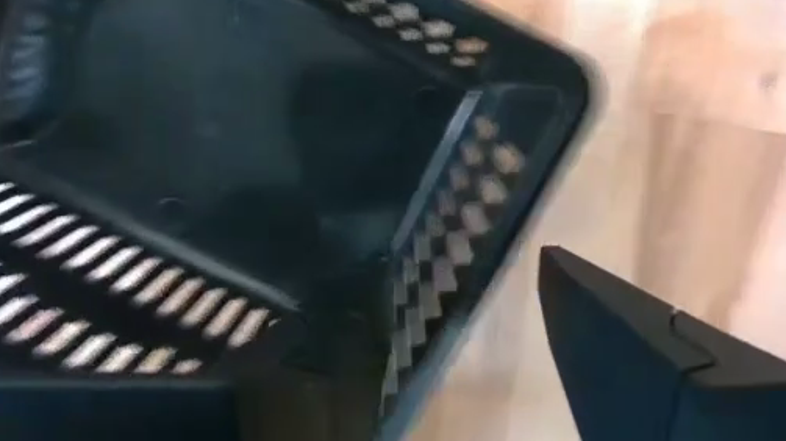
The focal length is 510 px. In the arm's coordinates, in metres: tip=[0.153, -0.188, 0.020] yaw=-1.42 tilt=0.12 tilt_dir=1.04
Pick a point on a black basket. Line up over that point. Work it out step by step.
Black basket: pixel (242, 132)
Where the gripper would land: (469, 266)
Gap right in the image ≈ -0.060 m
Gap up in the image ≈ 0.024 m
Image right, in the arm's axes = (cos(yaw), sin(yaw)) = (cos(-1.42), sin(-1.42)) = (0.150, -0.989)
Image up, in the arm's axes = (-sin(yaw), cos(yaw)) = (0.989, 0.150)
Move = gap right × image right + gap up × image up = -0.060 × (0.150, -0.989) + 0.024 × (0.989, 0.150) = (0.015, 0.063) m
New position = tip + move = (0.153, -0.188) + (0.015, 0.063) = (0.168, -0.125) m
Distance to move = √(0.015² + 0.063²) = 0.065 m
Lined up already (within 0.02 m)? 0.065 ≥ 0.02, so no
